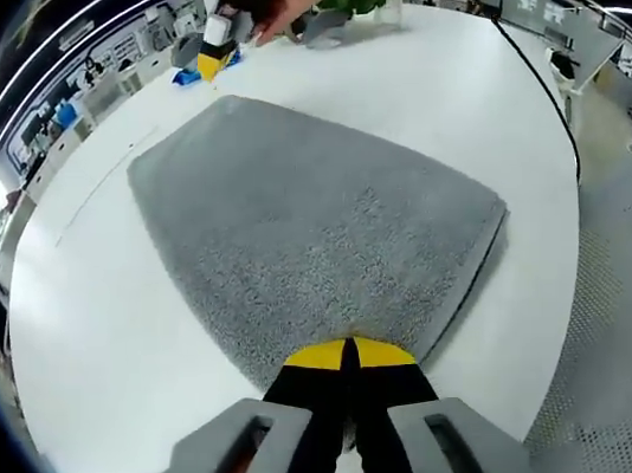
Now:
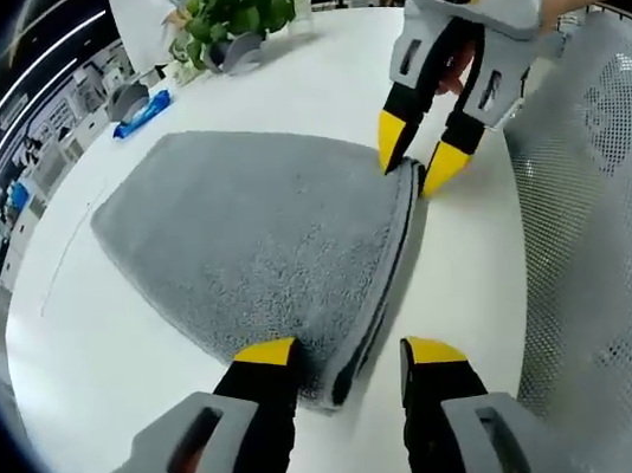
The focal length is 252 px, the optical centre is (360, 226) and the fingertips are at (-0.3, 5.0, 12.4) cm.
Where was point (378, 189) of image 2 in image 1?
[457, 219]
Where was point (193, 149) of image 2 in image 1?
[255, 120]
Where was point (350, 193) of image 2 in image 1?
[426, 215]
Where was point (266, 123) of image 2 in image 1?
[340, 110]
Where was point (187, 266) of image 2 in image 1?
[222, 251]
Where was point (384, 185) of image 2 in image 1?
[465, 217]
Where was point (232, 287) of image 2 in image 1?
[269, 288]
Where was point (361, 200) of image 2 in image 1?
[436, 225]
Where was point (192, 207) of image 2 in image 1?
[240, 188]
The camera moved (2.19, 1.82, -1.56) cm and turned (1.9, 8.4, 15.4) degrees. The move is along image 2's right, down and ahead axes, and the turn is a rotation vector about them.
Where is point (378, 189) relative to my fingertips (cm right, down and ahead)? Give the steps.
Same point in image 1: (457, 219)
Lens distortion: too large to triangulate
Depth by eye ~ 16.8 cm
Right of the camera = (x - centre x) * depth / focal length = (378 - 360) * 16.8 / 252 = 1.2 cm
Down from the camera = (y - centre y) * depth / focal length = (189 - 226) * 16.8 / 252 = -2.5 cm
Offset = (right, down, depth) - fingertips = (1.2, -2.5, 16.8) - (-0.3, 5.0, 12.4) = (1.5, -7.5, 4.4) cm
Would the fingertips close on that exact spot? no
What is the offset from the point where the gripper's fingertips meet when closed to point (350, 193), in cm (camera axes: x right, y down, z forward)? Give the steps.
Same point in image 1: (426, 215)
Lens distortion: small
Without the rotation = (426, 215) rotated by (-1.9, -8.4, -15.4) degrees = (384, 212)
Shift in x = 384 - 350 = 34 px
Pixels from centre = 384 - 360 = 24 px
Depth = (focal length * move right - pixels from centre * move ahead) / shift = (252 * 2.19 - 24 * (-1.56)) / 34 = (551.88 - (-37.44)) / 34 = 589.32 / 34 = 17.3 cm
Right of the camera = (x - centre x) * depth / focal length = (350 - 360) * 17.3 / 252 = -0.7 cm
Down from the camera = (y - centre y) * depth / focal length = (193 - 226) * 17.3 / 252 = -2.3 cm
Offset = (right, down, depth) - fingertips = (-0.7, -2.3, 17.3) - (-0.3, 5.0, 12.4) = (-0.4, -7.3, 4.9) cm
Would the fingertips close on that exact spot? no
